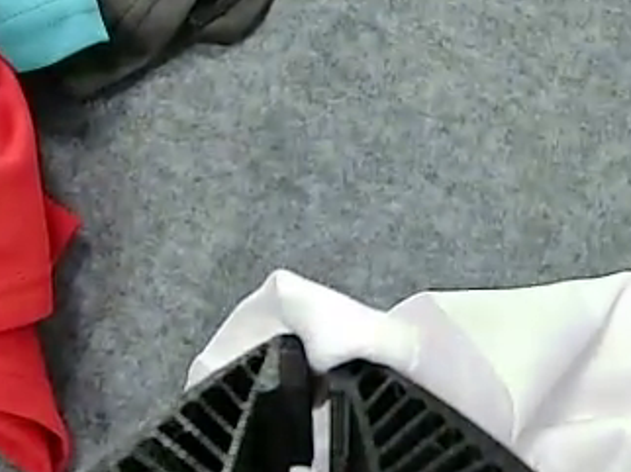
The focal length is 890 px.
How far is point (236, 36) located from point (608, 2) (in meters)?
0.159

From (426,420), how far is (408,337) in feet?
0.104

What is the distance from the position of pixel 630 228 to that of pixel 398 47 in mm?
118

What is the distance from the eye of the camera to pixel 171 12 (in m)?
0.336

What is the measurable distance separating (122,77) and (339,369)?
231 mm

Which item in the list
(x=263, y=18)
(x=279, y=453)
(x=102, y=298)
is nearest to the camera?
(x=279, y=453)

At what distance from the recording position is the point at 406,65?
14.15 inches

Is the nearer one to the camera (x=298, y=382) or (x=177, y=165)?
(x=298, y=382)

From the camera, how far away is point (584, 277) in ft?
1.116

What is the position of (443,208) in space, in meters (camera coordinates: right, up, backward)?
(0.050, 0.011, -0.344)

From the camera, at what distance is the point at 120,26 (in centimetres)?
33.0

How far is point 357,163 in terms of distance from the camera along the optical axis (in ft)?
1.137

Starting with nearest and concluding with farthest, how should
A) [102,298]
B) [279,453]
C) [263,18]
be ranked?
[279,453], [102,298], [263,18]

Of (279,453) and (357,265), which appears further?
(357,265)

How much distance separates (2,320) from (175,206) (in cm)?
8.2

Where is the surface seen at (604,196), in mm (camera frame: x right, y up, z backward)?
(115, 16, -351)

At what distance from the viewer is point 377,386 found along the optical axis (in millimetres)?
128

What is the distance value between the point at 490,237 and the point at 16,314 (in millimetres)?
174

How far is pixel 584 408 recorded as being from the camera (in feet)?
1.032

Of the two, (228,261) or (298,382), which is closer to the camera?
(298,382)

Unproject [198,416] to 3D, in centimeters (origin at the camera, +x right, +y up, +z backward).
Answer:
(-1.5, -2.3, -11.6)

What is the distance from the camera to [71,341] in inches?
12.57

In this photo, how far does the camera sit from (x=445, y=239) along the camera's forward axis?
34.0cm
